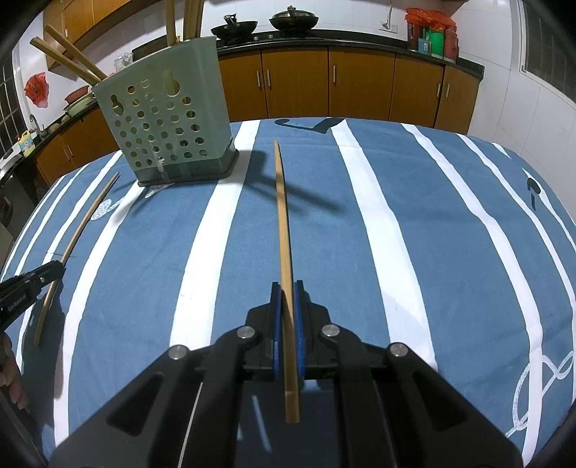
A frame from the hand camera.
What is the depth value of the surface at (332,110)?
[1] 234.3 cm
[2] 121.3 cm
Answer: 2
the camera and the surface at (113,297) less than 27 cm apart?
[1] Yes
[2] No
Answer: 1
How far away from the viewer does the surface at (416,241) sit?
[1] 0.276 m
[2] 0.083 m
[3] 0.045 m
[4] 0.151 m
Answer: 4
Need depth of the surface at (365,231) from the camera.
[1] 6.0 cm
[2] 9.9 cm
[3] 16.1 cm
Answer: 3
